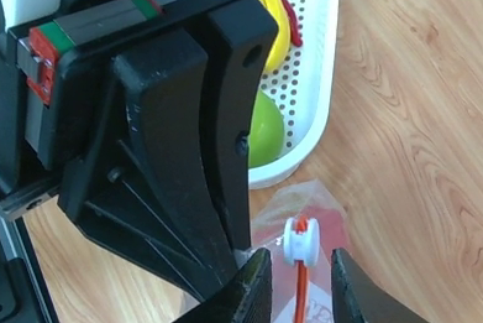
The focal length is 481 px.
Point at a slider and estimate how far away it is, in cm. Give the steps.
Location: (304, 240)
Opposite edges: (280, 242), (319, 242)
Size in pixels = 319 - 280 = 39 px
Actual size: about 1.2 cm
Depth = focal length * actual size / size in pixels = 481 * 1.2 / 39 = 14.8 cm
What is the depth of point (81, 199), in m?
0.156
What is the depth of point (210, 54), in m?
0.125
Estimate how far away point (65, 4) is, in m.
0.102
